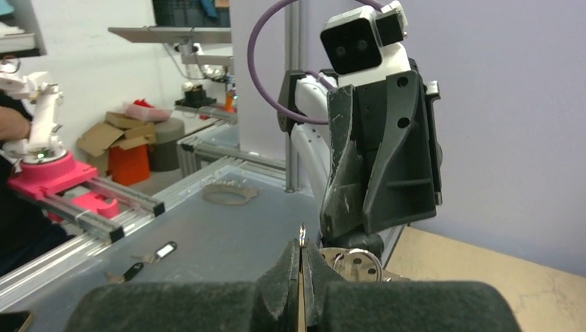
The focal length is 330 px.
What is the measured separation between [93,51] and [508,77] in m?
2.610

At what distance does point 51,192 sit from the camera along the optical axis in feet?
2.654

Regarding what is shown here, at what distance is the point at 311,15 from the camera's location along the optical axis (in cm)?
71.9

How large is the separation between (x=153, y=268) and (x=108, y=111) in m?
2.302

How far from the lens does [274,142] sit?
1.062 m

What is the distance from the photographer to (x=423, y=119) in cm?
21.9

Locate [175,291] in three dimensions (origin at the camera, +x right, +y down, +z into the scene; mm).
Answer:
(-15, 16, 41)

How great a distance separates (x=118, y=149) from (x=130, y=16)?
1035 mm

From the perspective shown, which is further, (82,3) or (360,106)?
(82,3)

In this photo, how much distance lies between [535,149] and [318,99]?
421mm

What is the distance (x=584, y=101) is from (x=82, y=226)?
99.7 cm

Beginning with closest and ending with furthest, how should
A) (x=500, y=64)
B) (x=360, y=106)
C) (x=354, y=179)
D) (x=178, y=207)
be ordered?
(x=354, y=179) < (x=360, y=106) < (x=500, y=64) < (x=178, y=207)

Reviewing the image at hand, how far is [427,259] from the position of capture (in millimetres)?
636

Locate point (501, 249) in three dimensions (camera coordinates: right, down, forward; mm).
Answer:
(437, 175, 663)

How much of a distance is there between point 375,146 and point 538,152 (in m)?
0.514

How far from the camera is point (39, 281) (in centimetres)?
59.0

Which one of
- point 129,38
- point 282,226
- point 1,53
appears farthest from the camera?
point 1,53

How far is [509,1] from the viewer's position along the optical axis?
20.81 inches

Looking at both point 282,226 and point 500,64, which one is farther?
point 282,226

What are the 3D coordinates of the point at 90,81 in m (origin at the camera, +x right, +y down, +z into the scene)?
(-1.442, -0.598, 2.374)

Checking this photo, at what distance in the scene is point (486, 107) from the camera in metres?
0.598

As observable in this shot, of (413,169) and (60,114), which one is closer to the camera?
(413,169)

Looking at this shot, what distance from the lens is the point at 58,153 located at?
84.6 centimetres
